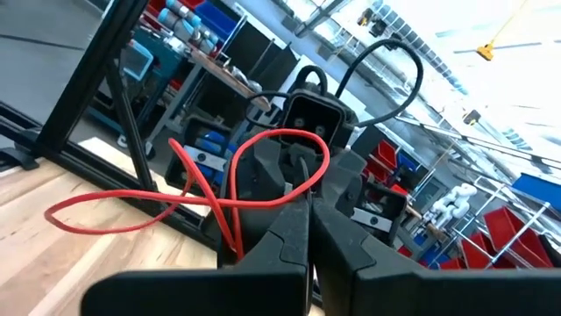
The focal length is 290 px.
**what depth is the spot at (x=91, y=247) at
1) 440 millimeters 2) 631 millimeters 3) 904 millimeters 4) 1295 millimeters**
1)

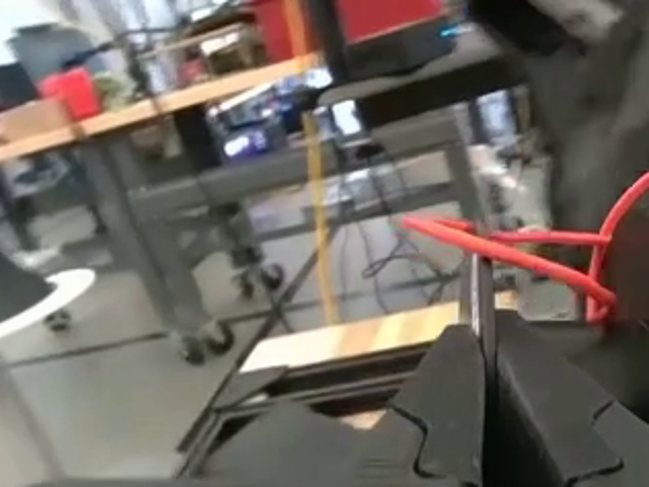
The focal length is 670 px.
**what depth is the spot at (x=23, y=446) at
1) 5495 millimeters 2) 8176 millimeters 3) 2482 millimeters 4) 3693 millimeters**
3)

